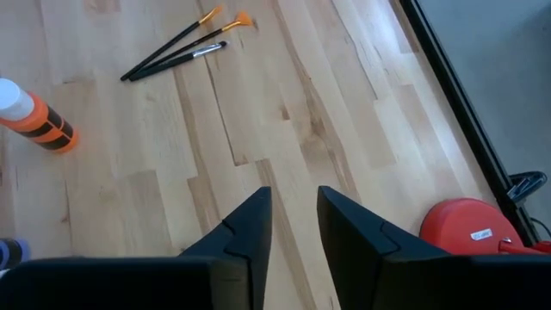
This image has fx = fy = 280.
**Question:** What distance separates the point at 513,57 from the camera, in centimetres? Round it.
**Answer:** roughly 188 cm

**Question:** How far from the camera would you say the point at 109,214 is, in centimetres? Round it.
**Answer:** roughly 29 cm

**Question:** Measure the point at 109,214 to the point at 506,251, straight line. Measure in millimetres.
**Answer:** roughly 437 mm

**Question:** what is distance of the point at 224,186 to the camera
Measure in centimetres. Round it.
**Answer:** roughly 33 cm

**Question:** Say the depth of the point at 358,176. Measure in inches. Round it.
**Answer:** roughly 15 in

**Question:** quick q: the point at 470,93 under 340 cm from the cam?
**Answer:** yes

